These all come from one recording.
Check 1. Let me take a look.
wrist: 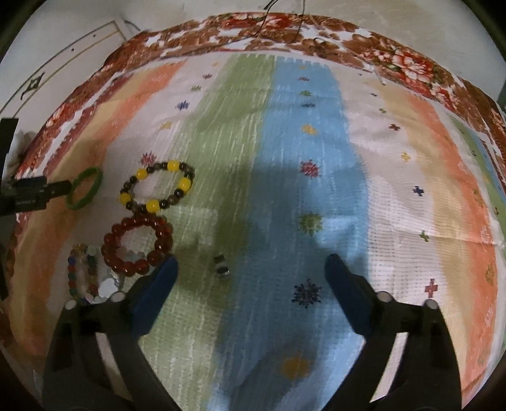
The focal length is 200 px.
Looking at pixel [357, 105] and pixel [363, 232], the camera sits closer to pixel [363, 232].
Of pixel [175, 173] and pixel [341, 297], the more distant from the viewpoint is pixel [175, 173].
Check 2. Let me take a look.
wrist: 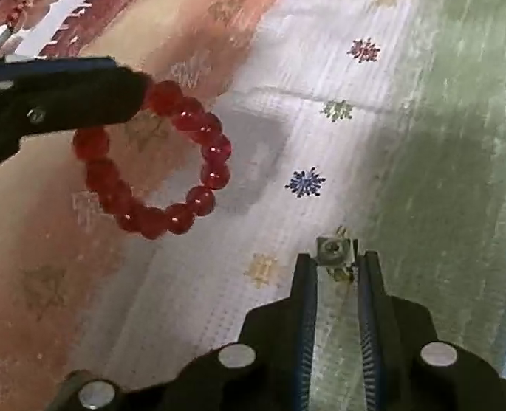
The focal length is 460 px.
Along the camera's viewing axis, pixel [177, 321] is 25 centimeters out.
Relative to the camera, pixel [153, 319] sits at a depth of 25 centimeters.
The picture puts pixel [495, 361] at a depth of 19 centimeters.
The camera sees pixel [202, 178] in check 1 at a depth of 19 centimeters.
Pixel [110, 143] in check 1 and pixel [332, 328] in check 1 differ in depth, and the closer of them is pixel [332, 328] in check 1.
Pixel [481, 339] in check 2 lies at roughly 20 centimeters from the camera.
